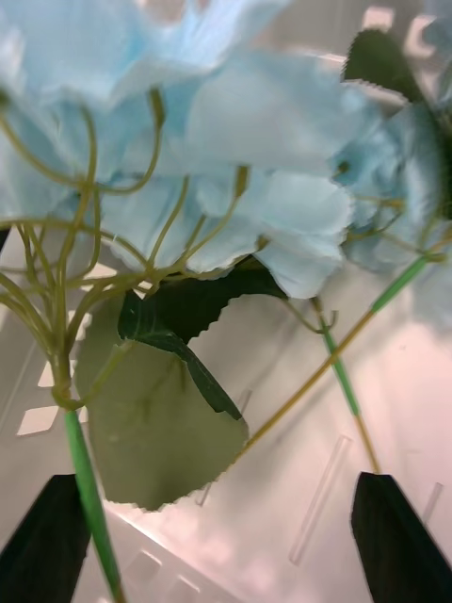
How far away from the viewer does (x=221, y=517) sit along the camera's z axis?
21.8 centimetres

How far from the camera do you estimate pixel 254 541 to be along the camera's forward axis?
0.696 feet

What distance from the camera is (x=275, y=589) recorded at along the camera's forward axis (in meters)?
0.206

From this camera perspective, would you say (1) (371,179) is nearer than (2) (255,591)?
Yes

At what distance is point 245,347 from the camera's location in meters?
0.228

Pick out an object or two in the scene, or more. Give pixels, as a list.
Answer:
- leaf (160, 424)

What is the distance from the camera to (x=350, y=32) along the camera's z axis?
0.220 metres

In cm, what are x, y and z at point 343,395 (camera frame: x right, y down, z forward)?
(6.8, 5.3, 21.0)

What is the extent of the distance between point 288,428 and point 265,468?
0.028 m

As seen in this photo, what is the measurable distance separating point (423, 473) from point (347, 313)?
9.4cm

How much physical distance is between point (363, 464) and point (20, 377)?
18.1 cm

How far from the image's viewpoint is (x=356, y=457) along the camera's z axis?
204mm

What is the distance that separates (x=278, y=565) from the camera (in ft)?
0.679

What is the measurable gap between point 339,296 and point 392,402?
0.066m

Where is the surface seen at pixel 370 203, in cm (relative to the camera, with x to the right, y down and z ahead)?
(7.2, -4.8, 18.0)

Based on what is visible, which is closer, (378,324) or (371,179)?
(371,179)

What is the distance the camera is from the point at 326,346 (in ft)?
0.708
